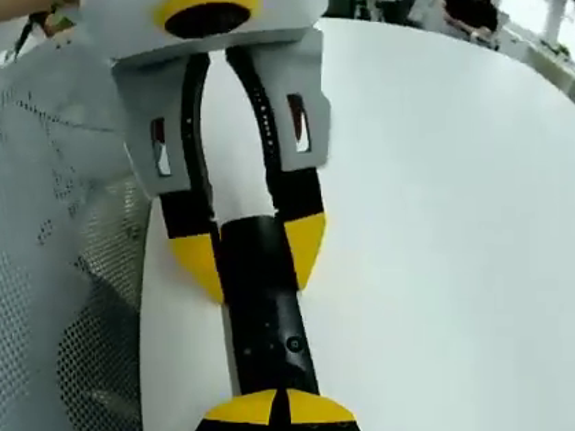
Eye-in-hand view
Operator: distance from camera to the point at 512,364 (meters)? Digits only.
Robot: 0.130
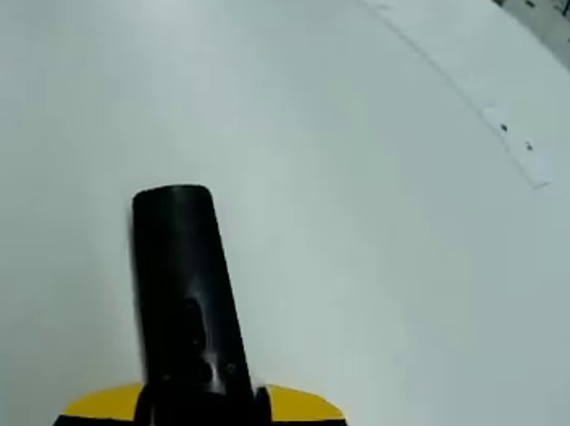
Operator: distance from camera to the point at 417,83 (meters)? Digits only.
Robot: 0.269
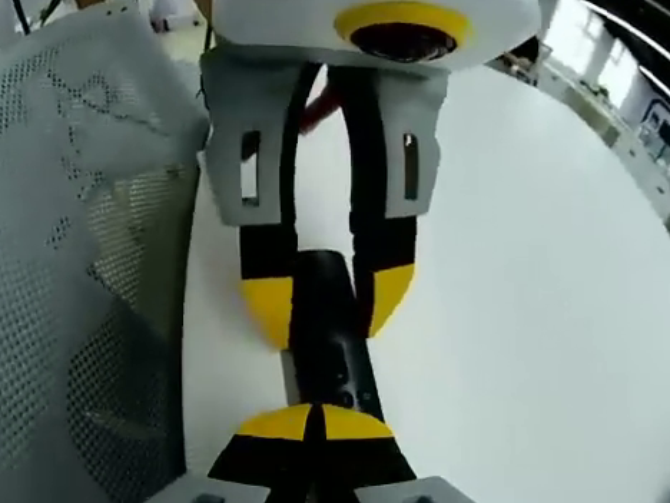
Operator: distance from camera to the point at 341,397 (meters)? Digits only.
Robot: 0.136
